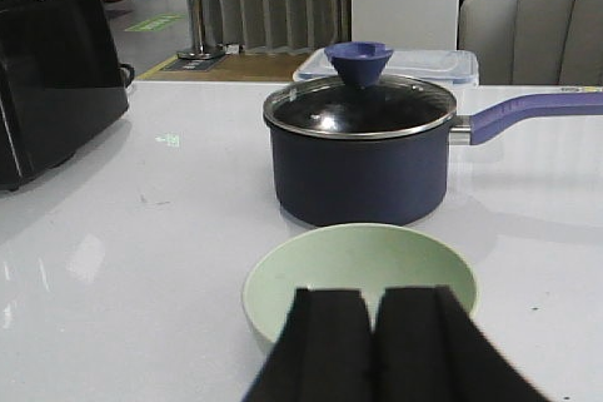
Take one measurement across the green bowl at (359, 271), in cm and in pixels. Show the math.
Real span ~ 13.7 cm
Edge pixels: (241, 298), (461, 258)
Span in pixels = sqrt((461 - 241)**2 + (298 - 258)**2) = 224 px
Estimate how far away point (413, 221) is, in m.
0.54
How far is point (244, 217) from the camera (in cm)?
54.9
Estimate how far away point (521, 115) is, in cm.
53.7
